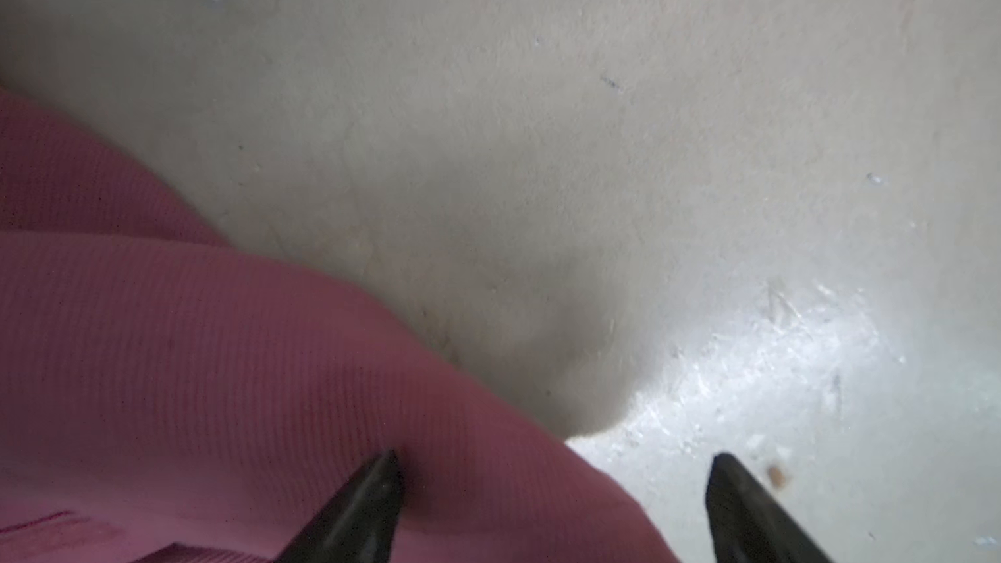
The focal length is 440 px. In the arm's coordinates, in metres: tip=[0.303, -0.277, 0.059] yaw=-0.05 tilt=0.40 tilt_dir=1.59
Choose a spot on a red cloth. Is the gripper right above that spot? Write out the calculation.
Red cloth: at (178, 384)
Where the gripper would land: (548, 483)
Error right in the picture ≈ -0.075 m
Error up in the picture ≈ 0.021 m
Picture right, in the arm's axes = (cos(yaw), sin(yaw)) = (cos(-0.05), sin(-0.05)) = (0.999, -0.050)
Picture up, in the arm's axes = (-sin(yaw), cos(yaw)) = (0.050, 0.999)
Move = error right · picture right + error up · picture up = -0.075 · (0.999, -0.050) + 0.021 · (0.050, 0.999) = (-0.074, 0.025) m
Goal = tip + move = (0.303, -0.277) + (-0.074, 0.025) = (0.229, -0.252) m
Length of the move = √((-0.074)² + 0.025²) = 0.078 m
Lined up (within 0.02 m)? 0.078 ≥ 0.02, so no
